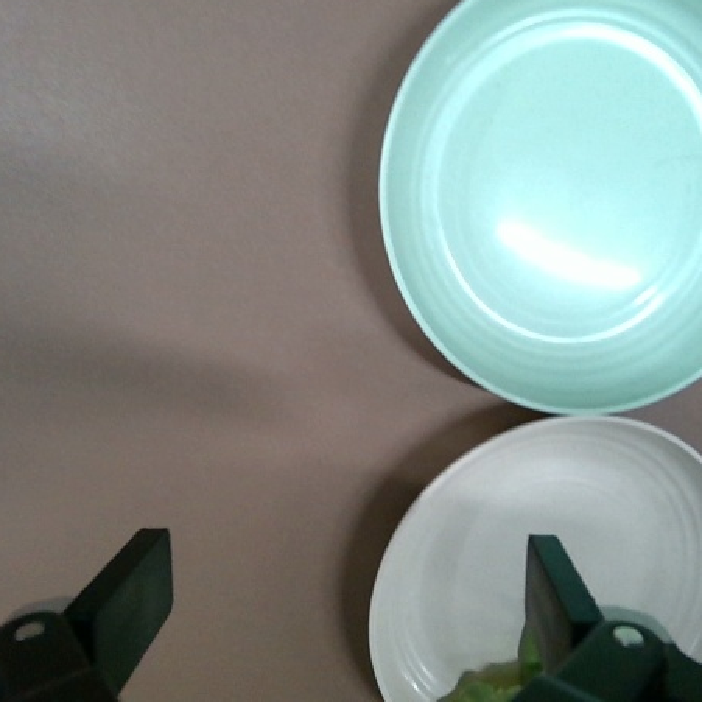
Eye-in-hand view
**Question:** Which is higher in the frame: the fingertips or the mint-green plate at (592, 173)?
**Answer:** The mint-green plate at (592, 173) is higher in the frame.

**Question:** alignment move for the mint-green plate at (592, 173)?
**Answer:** Shift 0.105 m to the right and 0.127 m up.

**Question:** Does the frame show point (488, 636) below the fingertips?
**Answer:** Yes.

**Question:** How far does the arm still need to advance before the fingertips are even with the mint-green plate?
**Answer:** It's 0.127 m.

